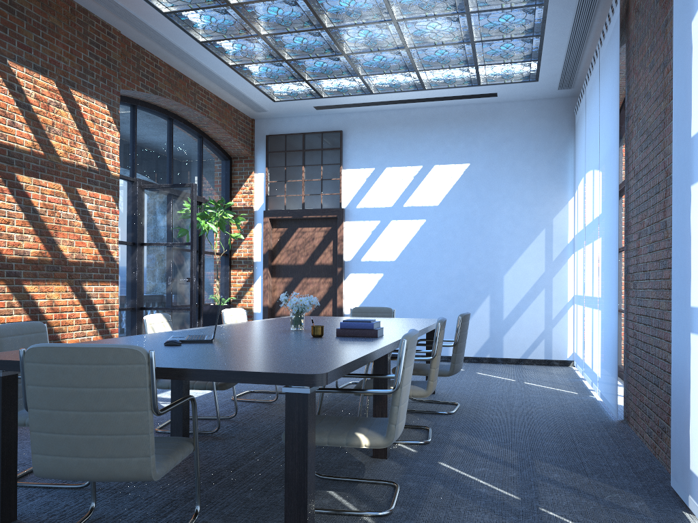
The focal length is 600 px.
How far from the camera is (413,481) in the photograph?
359 cm

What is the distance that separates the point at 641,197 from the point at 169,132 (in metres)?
6.39

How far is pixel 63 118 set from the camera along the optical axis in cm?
591

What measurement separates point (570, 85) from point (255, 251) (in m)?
5.49

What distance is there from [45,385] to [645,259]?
159 inches

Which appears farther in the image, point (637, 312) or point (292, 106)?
point (292, 106)

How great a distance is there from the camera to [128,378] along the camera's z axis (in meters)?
2.38

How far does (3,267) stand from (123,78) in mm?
2775

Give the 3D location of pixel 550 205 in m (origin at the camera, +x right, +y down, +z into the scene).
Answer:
(3.01, -1.20, 9.02)

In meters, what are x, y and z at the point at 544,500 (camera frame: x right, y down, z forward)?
(1.06, 1.17, 3.29)

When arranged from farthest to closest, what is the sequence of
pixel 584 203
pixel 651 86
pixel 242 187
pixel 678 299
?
pixel 242 187, pixel 584 203, pixel 651 86, pixel 678 299

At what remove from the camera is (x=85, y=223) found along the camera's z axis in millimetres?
6216

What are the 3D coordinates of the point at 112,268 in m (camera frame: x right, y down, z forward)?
(-2.60, -0.19, 6.63)

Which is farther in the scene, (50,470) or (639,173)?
(639,173)

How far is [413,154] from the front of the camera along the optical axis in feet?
31.4

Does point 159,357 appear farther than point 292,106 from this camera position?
No

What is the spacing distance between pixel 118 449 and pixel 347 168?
791cm

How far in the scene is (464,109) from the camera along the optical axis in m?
9.36

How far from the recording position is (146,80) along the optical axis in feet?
23.9

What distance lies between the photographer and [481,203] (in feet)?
30.5

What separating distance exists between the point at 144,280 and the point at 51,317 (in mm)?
2113

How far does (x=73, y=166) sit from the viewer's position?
19.8 ft

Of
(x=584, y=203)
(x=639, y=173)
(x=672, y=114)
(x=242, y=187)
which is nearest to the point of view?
(x=672, y=114)
